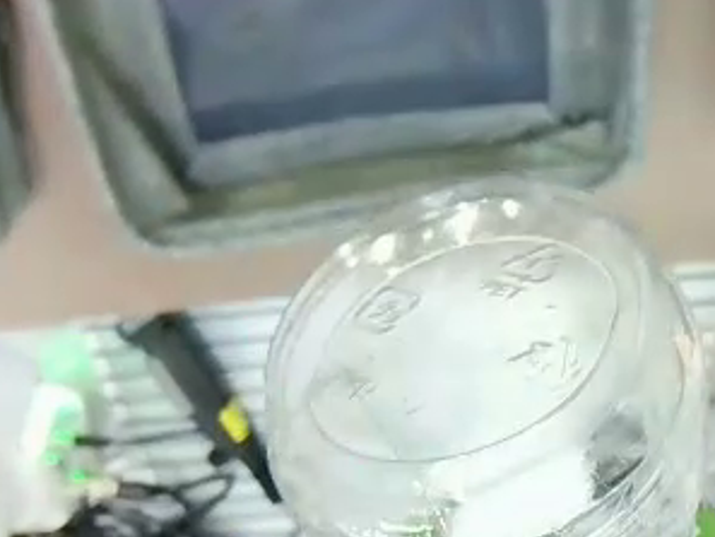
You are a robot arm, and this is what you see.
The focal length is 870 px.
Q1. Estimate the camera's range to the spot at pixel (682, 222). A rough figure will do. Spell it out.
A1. Fifty-five centimetres.

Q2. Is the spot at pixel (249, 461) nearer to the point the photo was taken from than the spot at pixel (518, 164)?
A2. No.

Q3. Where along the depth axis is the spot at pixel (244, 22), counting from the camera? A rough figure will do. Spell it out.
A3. Forty-eight centimetres.

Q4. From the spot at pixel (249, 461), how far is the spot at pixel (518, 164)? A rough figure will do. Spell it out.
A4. Forty-nine centimetres.

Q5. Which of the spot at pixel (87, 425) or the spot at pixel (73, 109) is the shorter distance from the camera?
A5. The spot at pixel (73, 109).

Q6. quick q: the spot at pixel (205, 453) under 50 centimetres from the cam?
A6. No.

